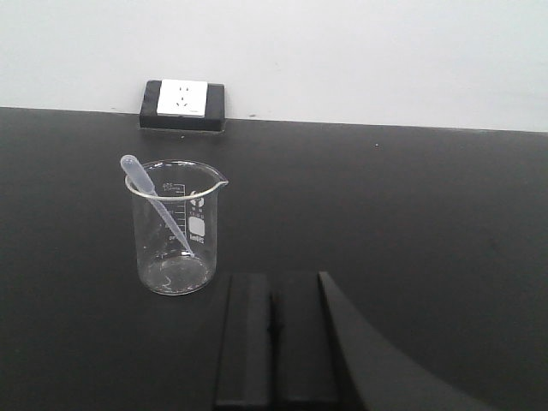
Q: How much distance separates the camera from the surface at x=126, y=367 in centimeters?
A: 28.5 cm
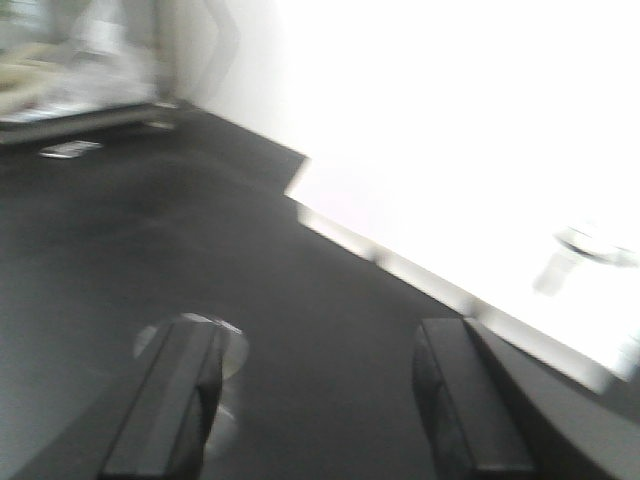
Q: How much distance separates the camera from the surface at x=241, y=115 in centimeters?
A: 112.3 cm
